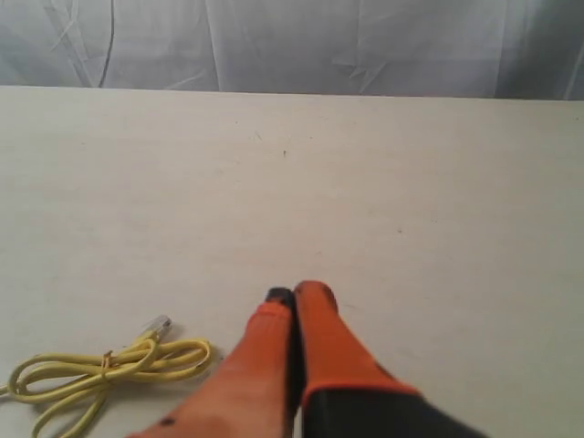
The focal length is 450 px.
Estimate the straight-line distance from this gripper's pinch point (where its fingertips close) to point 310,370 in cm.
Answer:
4.2

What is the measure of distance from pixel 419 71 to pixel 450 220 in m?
0.395

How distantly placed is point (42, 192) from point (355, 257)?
0.338 m

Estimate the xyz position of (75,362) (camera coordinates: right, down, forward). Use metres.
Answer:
(-0.138, 0.105, 0.292)

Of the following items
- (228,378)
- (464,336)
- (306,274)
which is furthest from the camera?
(306,274)

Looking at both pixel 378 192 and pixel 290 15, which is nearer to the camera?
pixel 378 192

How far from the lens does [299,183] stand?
0.485 metres

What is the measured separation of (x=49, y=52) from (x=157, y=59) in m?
0.219

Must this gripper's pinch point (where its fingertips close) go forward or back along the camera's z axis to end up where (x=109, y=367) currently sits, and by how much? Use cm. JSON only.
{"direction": "forward", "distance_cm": 16.4}

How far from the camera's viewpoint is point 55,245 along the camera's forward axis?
0.413 m

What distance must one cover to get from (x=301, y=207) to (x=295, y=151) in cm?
11.2

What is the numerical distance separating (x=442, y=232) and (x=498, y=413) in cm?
17.1

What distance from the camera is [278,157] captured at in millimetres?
532

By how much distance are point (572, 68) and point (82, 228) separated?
0.719 meters

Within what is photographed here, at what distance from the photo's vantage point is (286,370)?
0.083 m

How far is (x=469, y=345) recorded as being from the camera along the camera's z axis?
316mm

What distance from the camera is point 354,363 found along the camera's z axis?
7.8cm

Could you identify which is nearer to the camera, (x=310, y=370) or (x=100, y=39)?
(x=310, y=370)

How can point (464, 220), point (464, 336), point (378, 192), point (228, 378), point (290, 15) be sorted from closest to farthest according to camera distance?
point (228, 378)
point (464, 336)
point (464, 220)
point (378, 192)
point (290, 15)

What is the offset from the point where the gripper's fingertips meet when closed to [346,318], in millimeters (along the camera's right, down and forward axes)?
(40, 55, 217)

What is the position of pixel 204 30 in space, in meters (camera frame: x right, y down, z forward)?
(-0.147, -0.291, 0.777)

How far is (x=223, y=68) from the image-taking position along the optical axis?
0.809m

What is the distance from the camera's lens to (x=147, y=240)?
0.414 meters

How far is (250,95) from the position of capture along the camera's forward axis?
682 millimetres

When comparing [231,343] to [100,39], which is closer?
[231,343]

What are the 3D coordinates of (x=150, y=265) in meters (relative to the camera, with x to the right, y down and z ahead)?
(-0.121, 0.057, 0.388)

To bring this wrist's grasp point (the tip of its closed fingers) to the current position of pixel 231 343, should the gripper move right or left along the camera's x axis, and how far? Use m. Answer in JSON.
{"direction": "left", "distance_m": 0.044}
